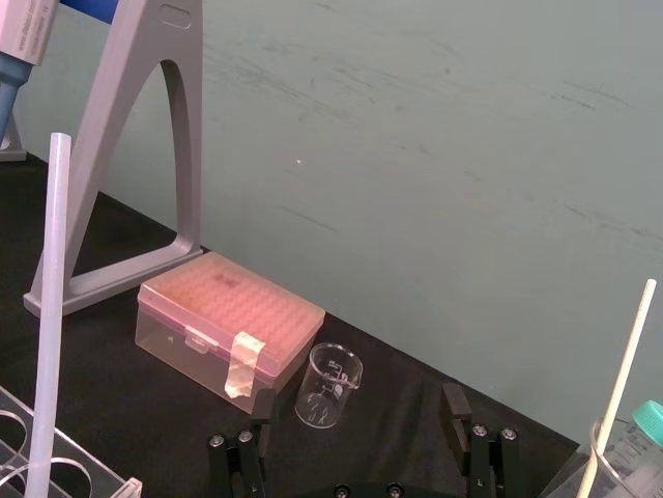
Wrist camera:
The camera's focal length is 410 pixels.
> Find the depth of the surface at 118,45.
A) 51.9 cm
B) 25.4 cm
B
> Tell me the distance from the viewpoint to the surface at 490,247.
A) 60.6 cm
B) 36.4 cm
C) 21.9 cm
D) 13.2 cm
A
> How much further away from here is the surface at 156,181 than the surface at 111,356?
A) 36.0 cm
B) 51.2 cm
B
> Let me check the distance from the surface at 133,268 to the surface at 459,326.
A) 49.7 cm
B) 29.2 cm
A
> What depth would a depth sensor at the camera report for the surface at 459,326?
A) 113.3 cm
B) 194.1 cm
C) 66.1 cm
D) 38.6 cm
C
